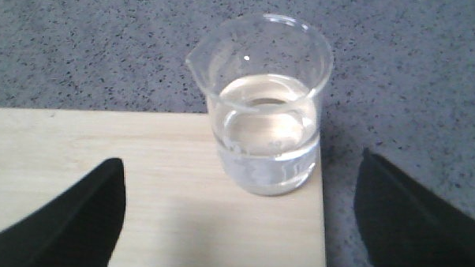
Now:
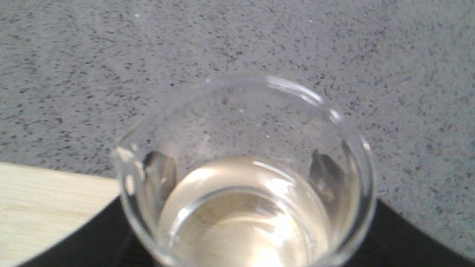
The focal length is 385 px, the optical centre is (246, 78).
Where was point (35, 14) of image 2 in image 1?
[68, 2]
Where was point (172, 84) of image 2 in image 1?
[187, 45]
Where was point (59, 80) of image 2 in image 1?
[96, 51]
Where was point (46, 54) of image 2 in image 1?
[82, 32]
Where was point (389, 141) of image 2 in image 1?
[366, 67]
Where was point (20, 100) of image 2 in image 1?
[68, 69]
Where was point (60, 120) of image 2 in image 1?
[102, 80]
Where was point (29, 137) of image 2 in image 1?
[80, 94]
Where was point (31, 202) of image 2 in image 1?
[95, 129]
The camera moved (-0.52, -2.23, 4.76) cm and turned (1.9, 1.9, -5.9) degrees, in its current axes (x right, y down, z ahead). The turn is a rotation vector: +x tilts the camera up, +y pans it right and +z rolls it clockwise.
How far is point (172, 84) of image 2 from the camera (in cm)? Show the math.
Same point in image 1: (187, 45)
Lens distortion: small
With the camera's turn undone = (187, 45) rotated by (-1.9, -1.9, 5.9) degrees = (177, 51)
Disparity in y = 51 - 84 = -33 px
Pixels from centre = 51 - 78 = -27 px
Depth = (focal length * move down - pixels from centre * move ahead) / disparity = (385 * (-2.23) - (-27) * 4.76) / (-33) = (-858.55 - (-128.52)) / (-33) = -730.03 / (-33) = 22.1 cm
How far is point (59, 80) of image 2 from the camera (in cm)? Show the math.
Same point in image 1: (96, 51)
Lens distortion: small
With the camera's turn undone = (96, 51) rotated by (-1.9, -1.9, 5.9) degrees = (84, 47)
Disparity in y = 47 - 80 = -33 px
Pixels from centre = 47 - 78 = -31 px
Depth = (focal length * move down - pixels from centre * move ahead) / disparity = (385 * (-2.23) - (-31) * 4.76) / (-33) = (-858.55 - (-147.56)) / (-33) = -710.99 / (-33) = 21.5 cm
